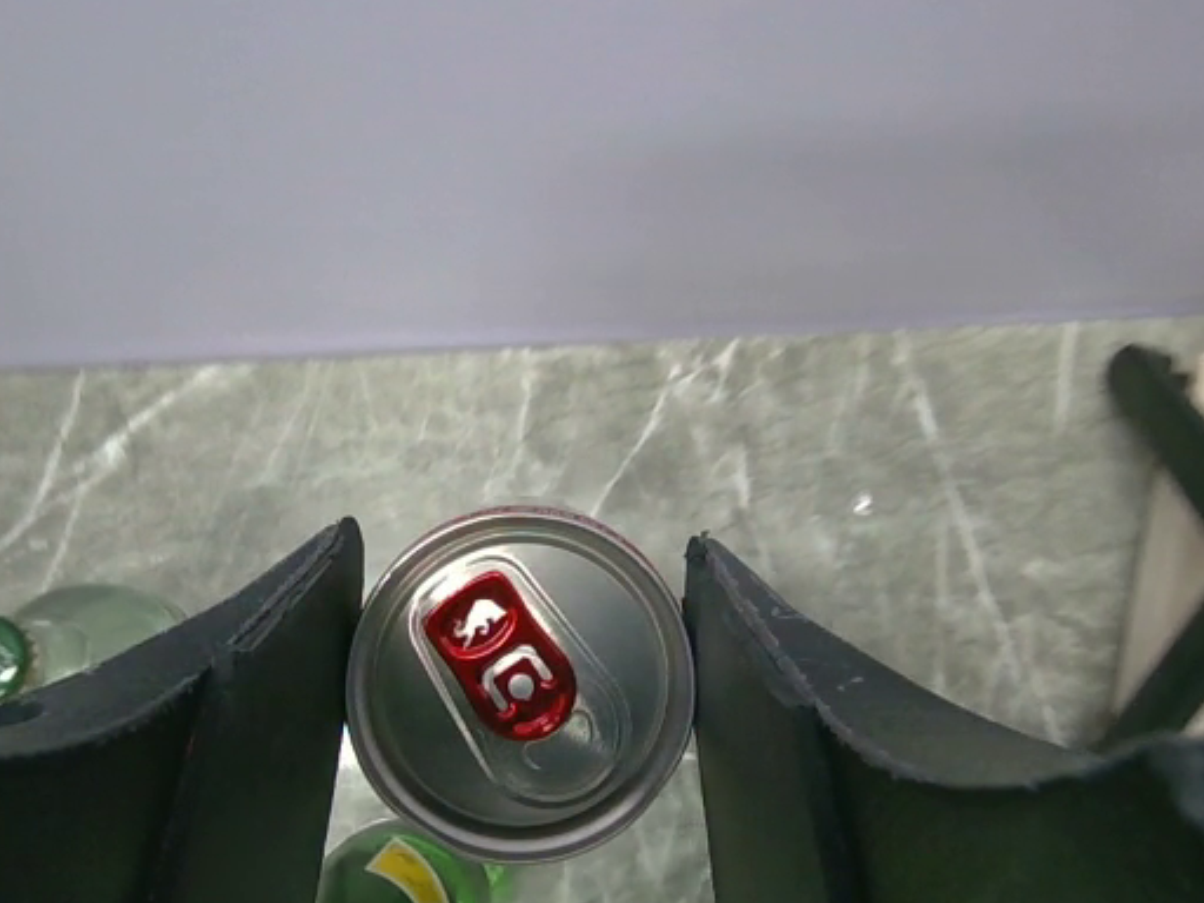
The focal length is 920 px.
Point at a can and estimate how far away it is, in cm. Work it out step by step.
Location: (518, 692)
Edge pixels: (520, 506), (520, 861)
Span in the image = 861 - 506 = 355 px
Real span ≈ 5.1 cm
Depth = focal length * real span / span in the image = 920 * 5.1 / 355 = 13.2 cm
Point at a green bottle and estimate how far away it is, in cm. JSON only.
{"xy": [69, 629], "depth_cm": 29.1}
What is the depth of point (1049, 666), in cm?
42.6
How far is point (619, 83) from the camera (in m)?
0.295
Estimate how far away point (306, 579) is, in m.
0.118
